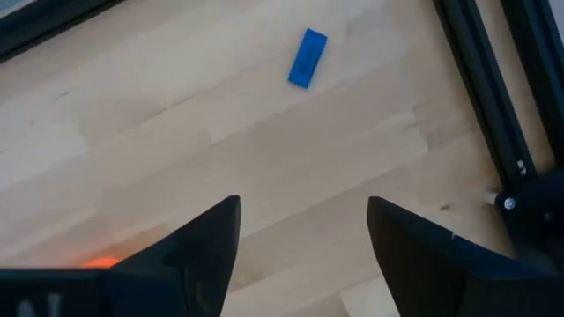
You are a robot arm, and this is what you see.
Q: How broad is the small blue block (millimetres)? A rough figure will do.
A: 20 millimeters
Q: How far into the scene is the small blue block, counting from the camera (millimetres)? A rough figure will do.
A: 253 millimeters
Q: how long is the small blue block
I need it in millimetres. A rough figure will do.
A: 49 millimeters
